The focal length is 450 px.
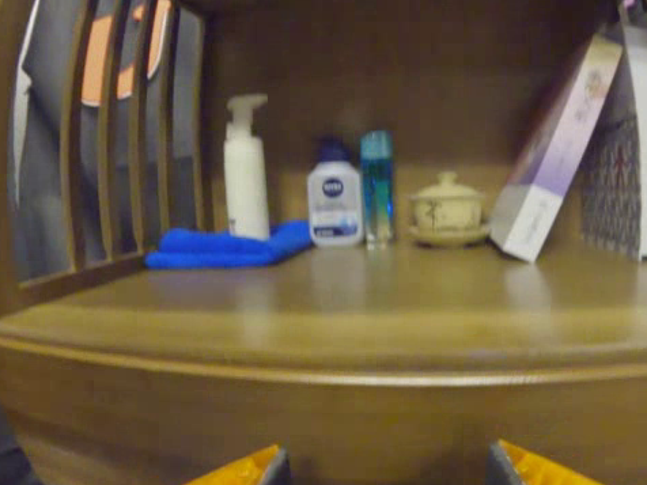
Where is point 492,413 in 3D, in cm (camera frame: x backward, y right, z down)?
(-14.1, 6.0, 7.0)

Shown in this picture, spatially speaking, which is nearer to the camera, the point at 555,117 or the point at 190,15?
the point at 555,117

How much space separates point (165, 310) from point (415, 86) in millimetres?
390

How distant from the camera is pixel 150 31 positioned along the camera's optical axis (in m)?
0.405

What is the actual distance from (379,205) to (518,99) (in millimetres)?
215

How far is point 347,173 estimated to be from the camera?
475mm

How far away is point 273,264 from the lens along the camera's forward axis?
394 mm

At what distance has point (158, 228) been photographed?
1.489ft

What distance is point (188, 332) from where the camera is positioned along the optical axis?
21.3 centimetres

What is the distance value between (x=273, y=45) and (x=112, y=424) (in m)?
0.501

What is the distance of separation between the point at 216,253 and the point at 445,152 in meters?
0.277

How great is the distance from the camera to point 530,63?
1.445ft

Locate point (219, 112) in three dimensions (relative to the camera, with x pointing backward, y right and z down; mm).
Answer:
(-538, -136, -192)

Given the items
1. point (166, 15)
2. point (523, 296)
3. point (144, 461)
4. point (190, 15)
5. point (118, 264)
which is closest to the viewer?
point (144, 461)

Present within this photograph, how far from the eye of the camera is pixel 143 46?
40.1cm

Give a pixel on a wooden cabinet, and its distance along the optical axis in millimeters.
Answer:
(416, 420), 148 millimeters

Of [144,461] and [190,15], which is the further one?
[190,15]

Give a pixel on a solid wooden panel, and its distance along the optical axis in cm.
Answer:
(404, 76), 48.0 cm

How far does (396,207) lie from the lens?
49.9cm
